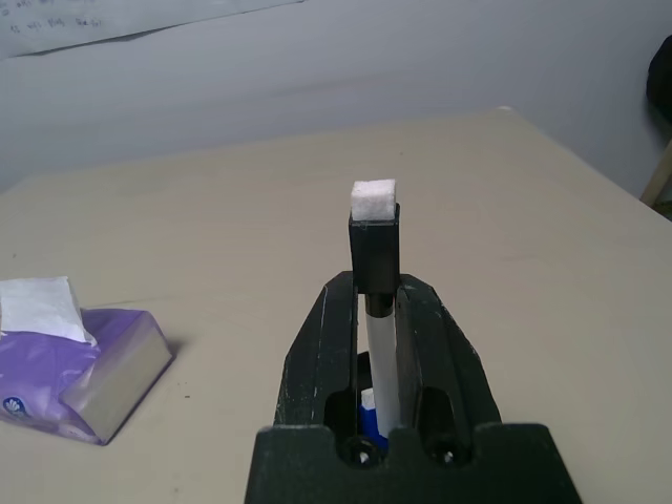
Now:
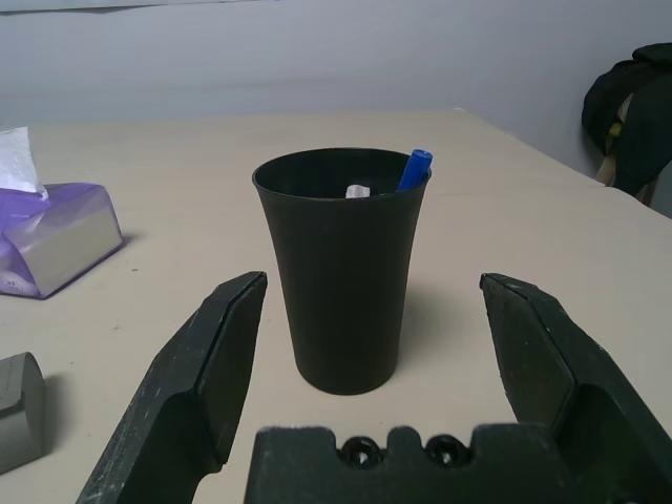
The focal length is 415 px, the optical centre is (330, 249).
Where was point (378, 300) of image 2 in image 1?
out of view
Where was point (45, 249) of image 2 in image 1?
[100, 397]
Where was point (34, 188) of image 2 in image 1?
[82, 336]
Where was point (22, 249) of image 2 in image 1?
[78, 408]
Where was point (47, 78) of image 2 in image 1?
[86, 110]
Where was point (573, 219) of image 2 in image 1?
[652, 300]
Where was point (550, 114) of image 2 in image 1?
[608, 88]
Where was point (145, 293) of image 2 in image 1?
[199, 435]
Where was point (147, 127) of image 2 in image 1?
[183, 163]
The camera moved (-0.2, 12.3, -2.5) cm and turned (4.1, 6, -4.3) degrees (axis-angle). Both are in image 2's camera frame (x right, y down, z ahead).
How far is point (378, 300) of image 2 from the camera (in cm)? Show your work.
Match in image 1: out of view, so can't triangulate
Depth by eye ≈ 19.7 cm
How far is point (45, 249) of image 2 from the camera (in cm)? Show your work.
Match in image 1: (100, 397)
Lens distortion: small
With the camera's turn undone = (100, 397) rotated by (-4.1, -6, 4.3) degrees = (19, 422)
Disparity in y = 422 - 249 = 173 px
Pixels from centre = 422 - 249 = 173 px
Depth = (focal length * move down - pixels from centre * move ahead) / disparity = (415 * 12.3 - 173 * (-2.5)) / 173 = (5104.5 - (-432.5)) / 173 = 5537 / 173 = 32.0 cm
